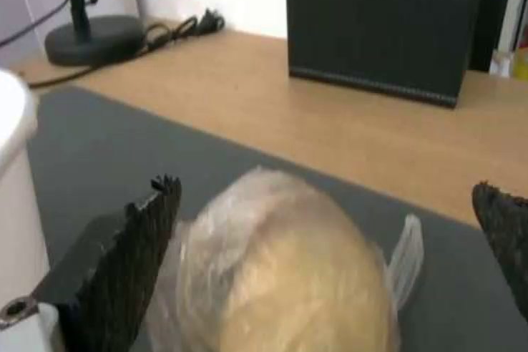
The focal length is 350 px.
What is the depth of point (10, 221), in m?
0.134
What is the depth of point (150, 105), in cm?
39.4
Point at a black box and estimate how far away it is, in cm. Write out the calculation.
Position in the image: (380, 24)
Endpoints: (288, 6), (472, 35)
Apparent size = sqrt((472 - 288)**2 + (35 - 6)**2) = 186 px
True size ~ 19.6 cm
Distance = focal length * true size / apparent size = 350 * 19.6 / 186 = 36.9 cm
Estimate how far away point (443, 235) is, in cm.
22.7
